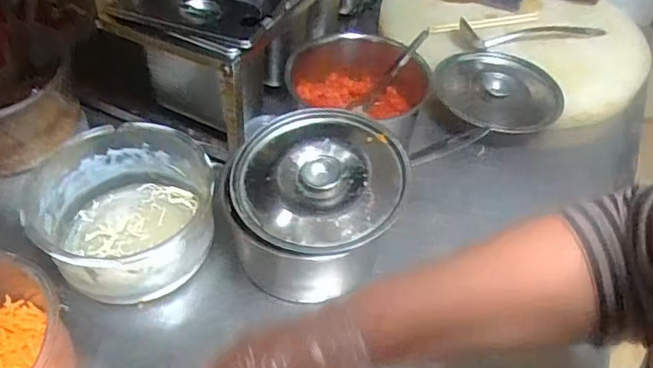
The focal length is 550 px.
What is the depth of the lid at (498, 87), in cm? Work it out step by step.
Edges: (432, 74), (563, 109)
Real span ≈ 18.4 cm
Span in the image = √((563 − 432)² + (109 − 74)²) = 136 px
Distance from the camera = focal length × real span ÷ span in the image = 550 × 18.4 ÷ 136 = 74.4 cm
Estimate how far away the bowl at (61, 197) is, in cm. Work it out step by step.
Edges: (20, 213), (212, 213)
Real span ≈ 19.4 cm
Span in the image = 212 − 20 = 192 px
Distance from the camera = focal length × real span ÷ span in the image = 550 × 19.4 ÷ 192 = 55.6 cm
